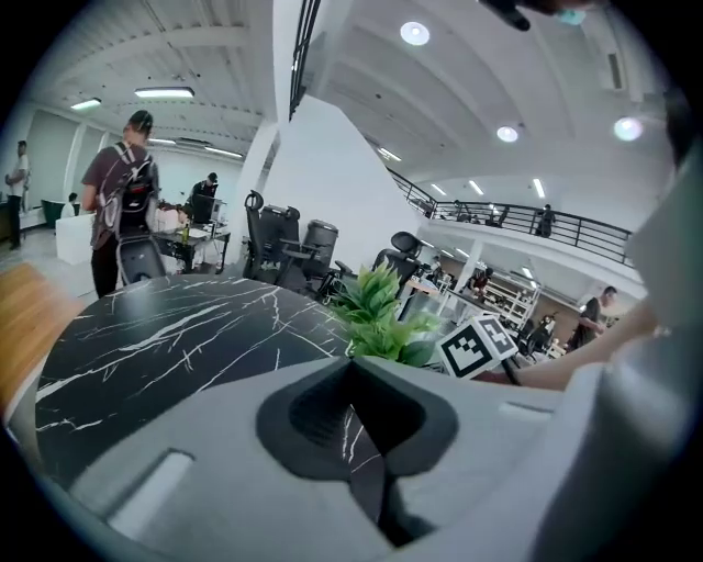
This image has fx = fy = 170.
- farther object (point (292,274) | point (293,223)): Point (293,223).
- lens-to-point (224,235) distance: 6.0 feet.
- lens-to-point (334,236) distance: 9.9 feet.
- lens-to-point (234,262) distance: 7.9 feet.
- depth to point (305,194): 9.9 feet.
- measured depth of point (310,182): 9.8 feet.
